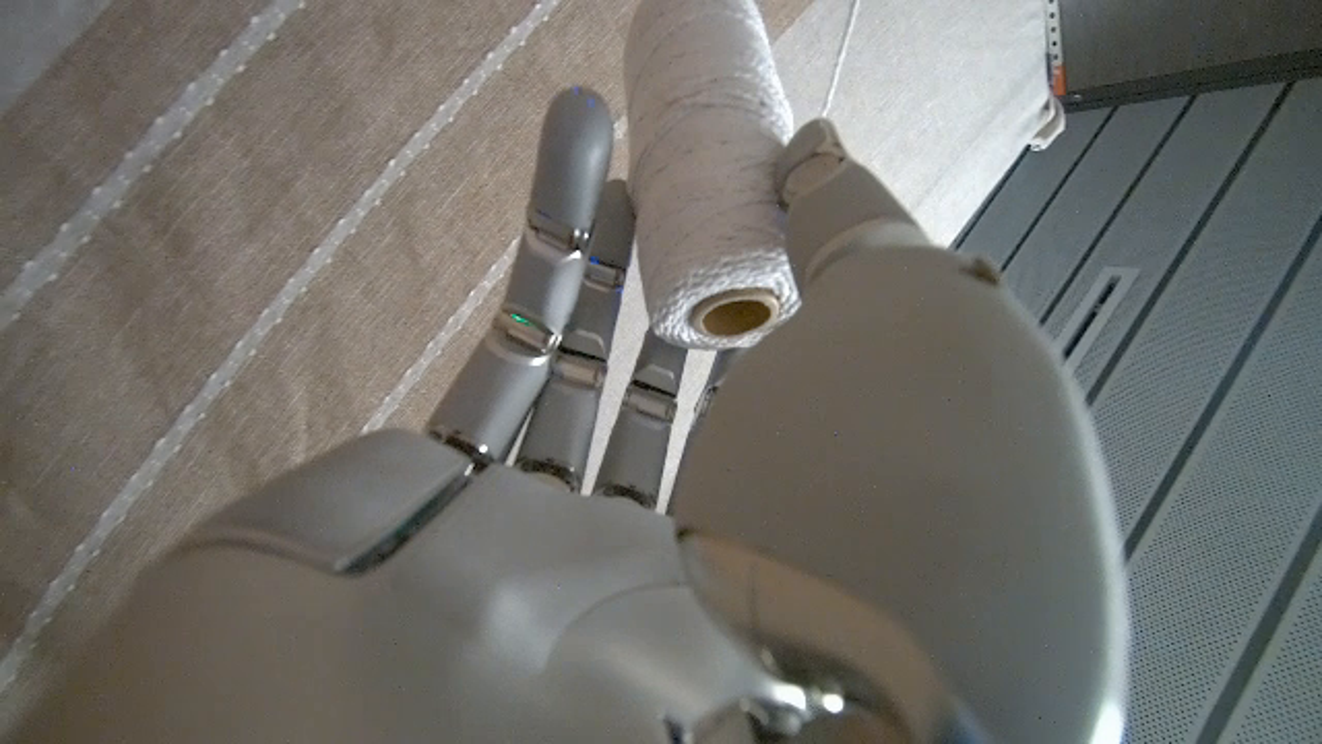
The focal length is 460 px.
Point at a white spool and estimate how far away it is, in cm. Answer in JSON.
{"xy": [709, 106], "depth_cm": 11.8}
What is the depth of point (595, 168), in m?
0.107
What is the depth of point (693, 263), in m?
0.109
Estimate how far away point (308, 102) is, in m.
0.332
